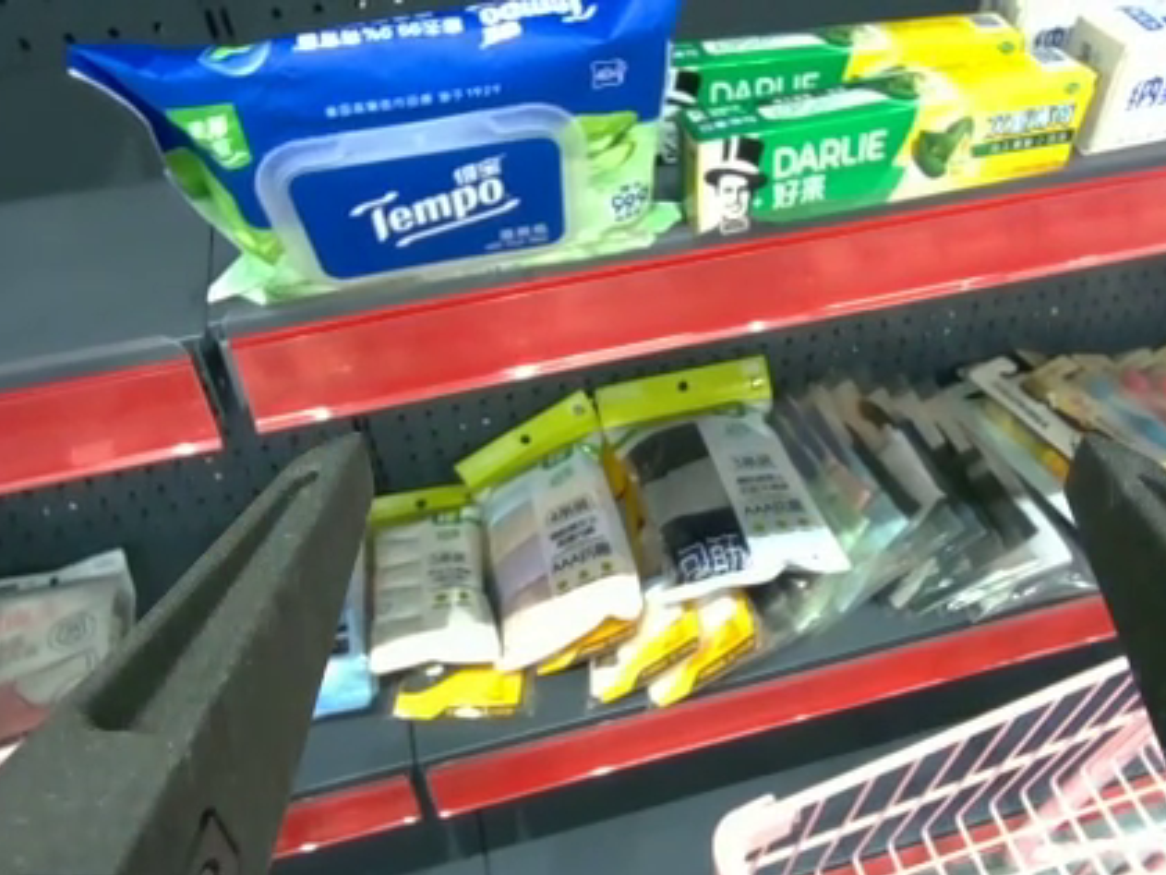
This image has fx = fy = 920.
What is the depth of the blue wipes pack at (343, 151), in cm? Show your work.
Actual span ~ 16.2 cm
Opposite edges: (170, 170), (658, 118)
Span in pixels = sqrt((658 - 170)**2 + (170 - 118)**2) = 491 px
Distance from the camera = focal length * actual span / span in pixels = 920 * 16.2 / 491 = 30.4 cm
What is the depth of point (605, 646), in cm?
67.5
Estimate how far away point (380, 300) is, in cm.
34.8
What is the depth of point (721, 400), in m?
0.755
